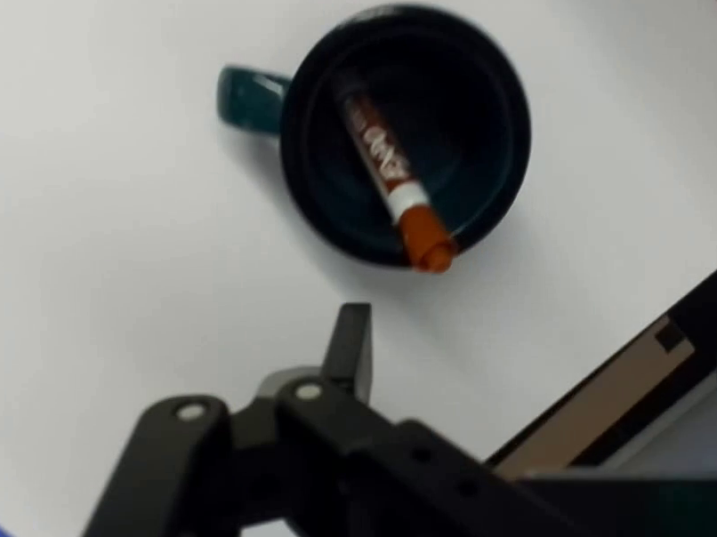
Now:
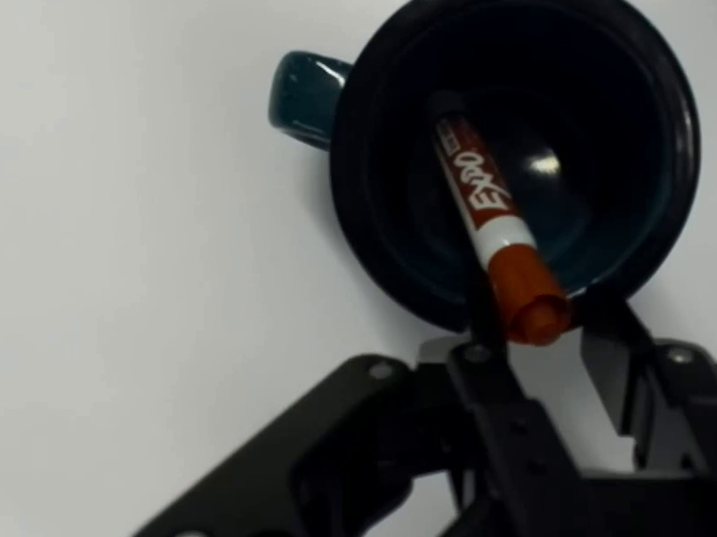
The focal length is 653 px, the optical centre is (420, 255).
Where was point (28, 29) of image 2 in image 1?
out of view
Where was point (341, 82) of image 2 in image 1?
[279, 94]
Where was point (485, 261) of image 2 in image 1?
[396, 218]
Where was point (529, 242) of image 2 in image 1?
[425, 201]
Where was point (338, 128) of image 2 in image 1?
[284, 130]
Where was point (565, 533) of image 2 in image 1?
on the gripper
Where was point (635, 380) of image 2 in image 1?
on the gripper
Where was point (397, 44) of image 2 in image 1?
[320, 67]
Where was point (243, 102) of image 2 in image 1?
[173, 82]
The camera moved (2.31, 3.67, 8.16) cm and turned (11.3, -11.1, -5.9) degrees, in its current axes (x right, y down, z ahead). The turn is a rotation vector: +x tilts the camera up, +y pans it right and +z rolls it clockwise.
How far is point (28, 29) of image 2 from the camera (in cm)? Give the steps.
In image 1: out of view, so can't triangulate
Depth by eye ≈ 28.1 cm
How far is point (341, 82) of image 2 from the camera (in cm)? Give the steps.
In image 1: (279, 94)
Lens distortion: small
Corrected for the turn = (279, 94) rotated by (-11.3, 11.1, 5.9) degrees = (420, 221)
Parallax in y = 221 − 82 = 139 px
Pixels from centre = 221 − 255 = -34 px
Depth = (focal length × move down − pixels from centre × move ahead) / parallax = (653 × 3.67 − (-34) × 8.16) / 139 = (2396.51 − (-277.44)) / 139 = 2673.95 / 139 = 19.2 cm
